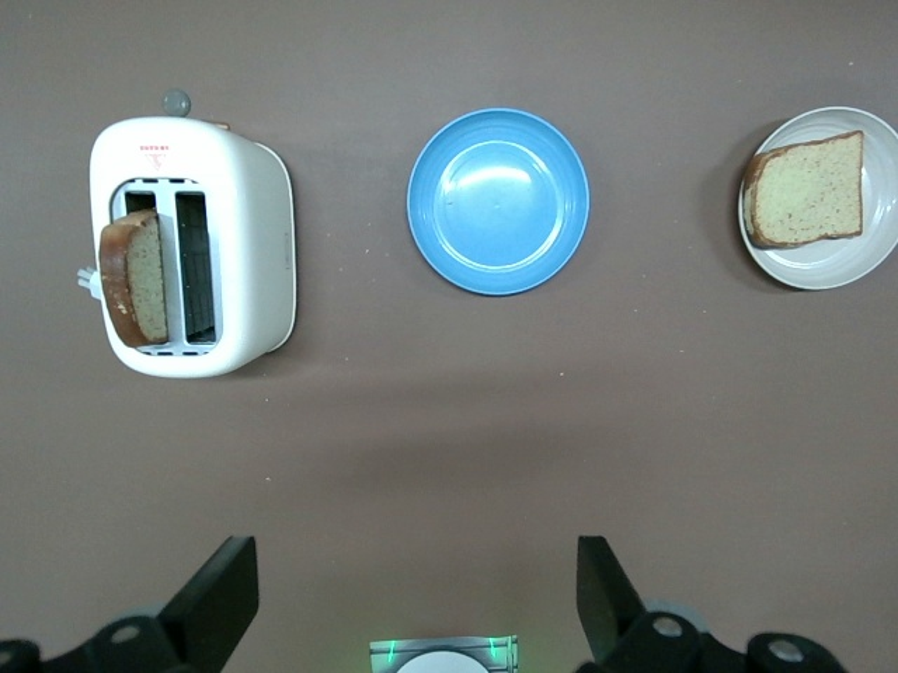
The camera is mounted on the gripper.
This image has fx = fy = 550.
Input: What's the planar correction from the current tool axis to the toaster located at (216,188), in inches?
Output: The gripper should go 7.4in left and 6.5in up.
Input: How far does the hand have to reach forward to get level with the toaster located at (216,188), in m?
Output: Roughly 0.302m ahead of the tips.
